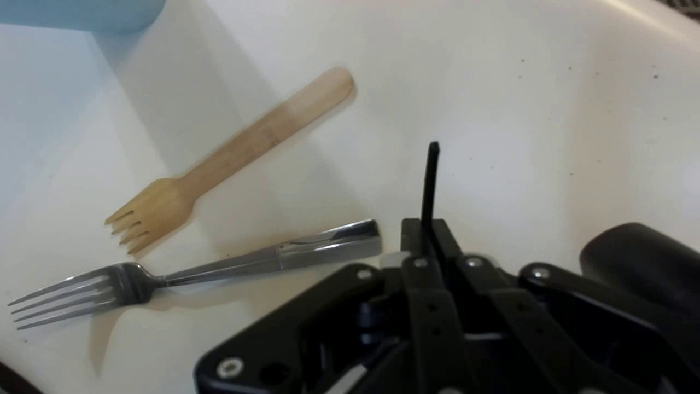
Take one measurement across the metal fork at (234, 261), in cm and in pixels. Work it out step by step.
True span ~ 21.6 cm
Endpoints: (13, 309), (378, 231)
Span in pixels = sqrt((378 - 13)**2 + (309 - 231)**2) = 373 px
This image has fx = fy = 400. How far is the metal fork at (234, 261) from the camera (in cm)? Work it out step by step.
Distance = focal length * true span / span in pixels = 400 * 21.6 / 373 = 23.2 cm
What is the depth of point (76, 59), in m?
0.208
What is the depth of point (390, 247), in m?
0.209
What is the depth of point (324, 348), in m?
0.103
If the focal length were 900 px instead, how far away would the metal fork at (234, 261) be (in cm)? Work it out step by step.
Distance = focal length * true span / span in pixels = 900 * 21.6 / 373 = 52.1 cm
